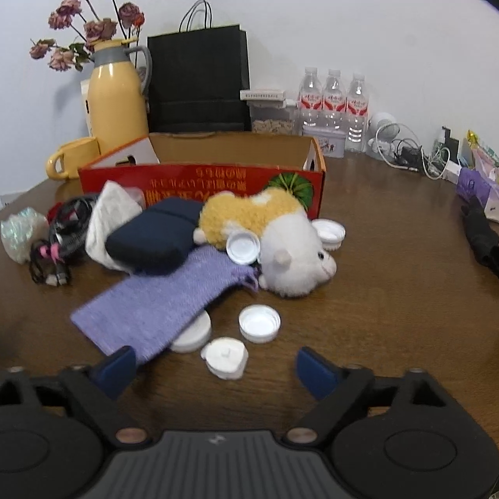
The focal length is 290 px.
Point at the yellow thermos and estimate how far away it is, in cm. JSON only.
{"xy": [118, 102], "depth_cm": 53.2}
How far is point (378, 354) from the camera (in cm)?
18.6
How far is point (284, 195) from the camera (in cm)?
26.4
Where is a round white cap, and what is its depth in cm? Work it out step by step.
Location: (259, 323)
Endpoints: (239, 324), (280, 324)
Span in the image = 280 - 239 = 41 px
Physical span ≈ 3.0 cm
Depth = focal length · physical span / span in the image = 290 · 3.0 / 41 = 21.2 cm
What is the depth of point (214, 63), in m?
0.550
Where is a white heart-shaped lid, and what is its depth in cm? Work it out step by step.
Location: (225, 357)
Endpoints: (201, 350), (246, 364)
Span in the image = √((246 - 201)² + (364 - 350)²) = 47 px
Physical span ≈ 3.2 cm
Depth = focal length · physical span / span in the image = 290 · 3.2 / 47 = 19.7 cm
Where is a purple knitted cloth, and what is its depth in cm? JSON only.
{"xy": [163, 305], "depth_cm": 21.9}
